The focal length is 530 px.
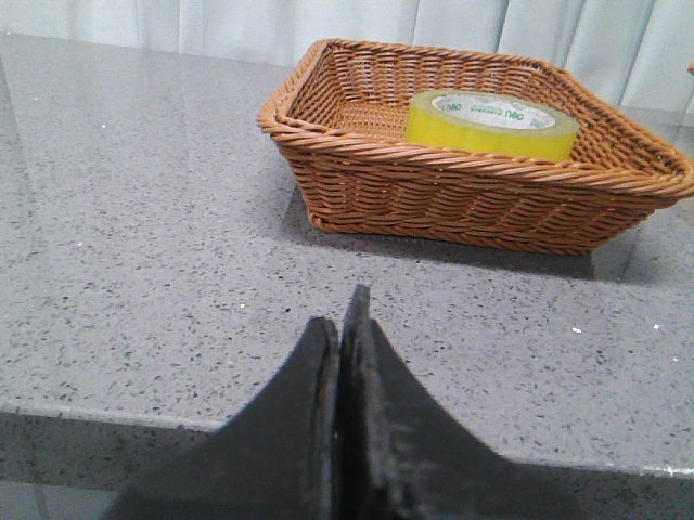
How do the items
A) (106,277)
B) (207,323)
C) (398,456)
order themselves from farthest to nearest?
(106,277) → (207,323) → (398,456)

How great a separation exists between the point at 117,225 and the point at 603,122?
0.338 metres

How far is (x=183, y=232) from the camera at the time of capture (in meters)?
0.301

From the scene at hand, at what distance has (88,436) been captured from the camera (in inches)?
7.26

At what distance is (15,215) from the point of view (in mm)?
299

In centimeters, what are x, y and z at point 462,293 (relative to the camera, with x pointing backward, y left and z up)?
(-27.6, -5.9, -3.0)

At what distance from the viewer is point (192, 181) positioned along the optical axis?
0.365 meters

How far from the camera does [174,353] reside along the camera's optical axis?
21.4 cm

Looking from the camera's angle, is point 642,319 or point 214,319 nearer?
point 214,319

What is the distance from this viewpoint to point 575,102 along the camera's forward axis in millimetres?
445

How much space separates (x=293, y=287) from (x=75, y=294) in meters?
0.098

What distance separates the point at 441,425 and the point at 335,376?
32 millimetres

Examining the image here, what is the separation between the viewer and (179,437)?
0.184m

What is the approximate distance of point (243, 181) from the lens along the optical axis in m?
0.375

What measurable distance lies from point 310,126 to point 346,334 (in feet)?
0.565

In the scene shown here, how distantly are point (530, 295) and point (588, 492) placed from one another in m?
0.110

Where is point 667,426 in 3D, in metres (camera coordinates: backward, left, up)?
(-0.207, -0.123, -0.074)

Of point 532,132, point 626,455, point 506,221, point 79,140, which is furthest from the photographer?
point 79,140

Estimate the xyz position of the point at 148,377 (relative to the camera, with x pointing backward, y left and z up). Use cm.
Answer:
(-20.1, 7.5, -5.3)

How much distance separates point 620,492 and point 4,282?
26.8cm

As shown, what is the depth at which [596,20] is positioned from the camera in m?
0.705

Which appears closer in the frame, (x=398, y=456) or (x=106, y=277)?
(x=398, y=456)

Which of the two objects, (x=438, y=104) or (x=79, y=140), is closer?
(x=438, y=104)
